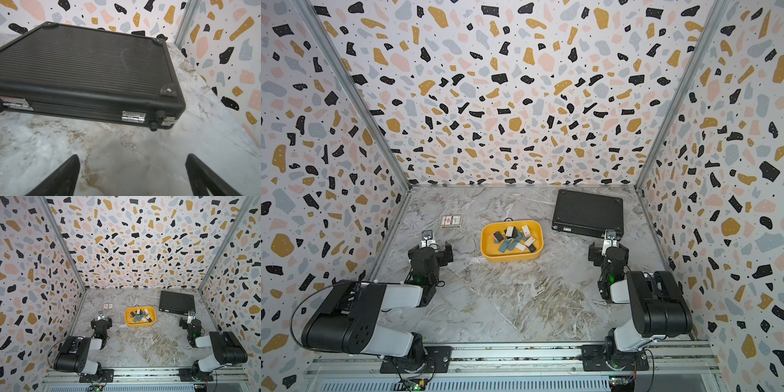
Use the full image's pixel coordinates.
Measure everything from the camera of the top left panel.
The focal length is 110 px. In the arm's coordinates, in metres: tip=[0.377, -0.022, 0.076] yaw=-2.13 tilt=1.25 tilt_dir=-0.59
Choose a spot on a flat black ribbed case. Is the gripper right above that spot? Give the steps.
Flat black ribbed case: pixel (81, 67)
Where the gripper would land: (128, 177)
Offset right in the image ~ -0.082 m
Offset up in the image ~ 0.115 m
Image right, in the arm's axes = (cos(yaw), sin(yaw)) = (cos(-2.13), sin(-2.13)) = (-0.531, -0.848)
Image up, in the arm's axes = (-sin(yaw), cos(yaw)) = (0.848, -0.531)
Move = offset right * image right + offset up * image up = -0.082 * (-0.531, -0.848) + 0.115 * (0.848, -0.531) = (0.141, 0.008) m
Target = tip + move = (0.377, -0.022) + (0.141, 0.008) = (0.518, -0.014) m
Length of the move = sqrt(0.141**2 + 0.008**2) = 0.141 m
Lined up (within 0.02 m)? 0.141 >= 0.02, so no
